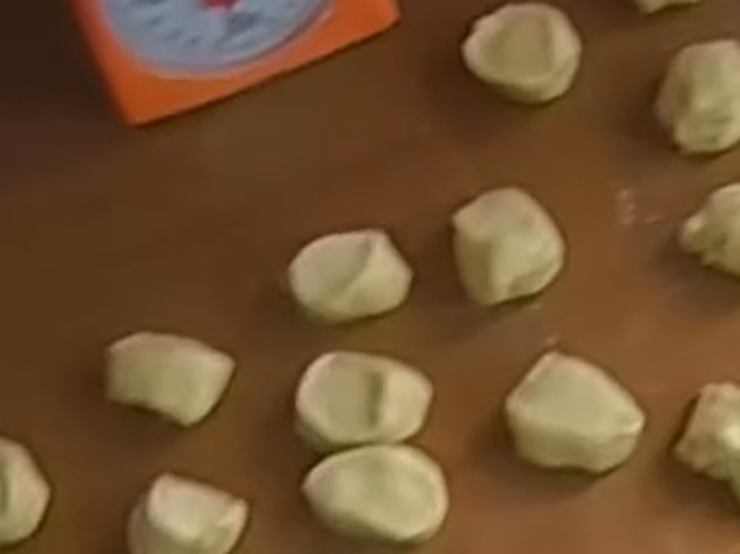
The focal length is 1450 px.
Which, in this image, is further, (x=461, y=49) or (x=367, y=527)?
(x=461, y=49)

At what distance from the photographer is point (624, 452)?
1.751 feet

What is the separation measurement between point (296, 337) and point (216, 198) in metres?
0.071

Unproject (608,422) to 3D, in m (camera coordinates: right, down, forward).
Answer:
(0.088, 0.054, 0.530)

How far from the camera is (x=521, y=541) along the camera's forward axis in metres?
0.536

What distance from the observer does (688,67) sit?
583 millimetres

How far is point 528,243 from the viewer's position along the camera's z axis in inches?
22.03

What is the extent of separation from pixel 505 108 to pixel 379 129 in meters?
0.053

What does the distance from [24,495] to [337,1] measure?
0.763 ft

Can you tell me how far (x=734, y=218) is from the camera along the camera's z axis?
55.5cm

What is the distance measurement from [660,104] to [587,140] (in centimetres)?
3.3

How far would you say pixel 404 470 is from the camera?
1.770 feet

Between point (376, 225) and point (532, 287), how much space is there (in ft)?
0.231

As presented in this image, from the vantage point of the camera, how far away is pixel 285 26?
611 millimetres

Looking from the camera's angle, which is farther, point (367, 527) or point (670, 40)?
point (670, 40)

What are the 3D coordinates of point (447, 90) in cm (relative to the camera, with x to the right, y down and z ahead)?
(3.3, -7.7, 60.8)

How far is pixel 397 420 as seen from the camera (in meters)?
0.546

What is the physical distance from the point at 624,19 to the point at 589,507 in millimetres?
211

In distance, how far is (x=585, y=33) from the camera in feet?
2.005

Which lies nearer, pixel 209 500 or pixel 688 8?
pixel 209 500

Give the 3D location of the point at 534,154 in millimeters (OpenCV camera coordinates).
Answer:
(67, -50, 595)
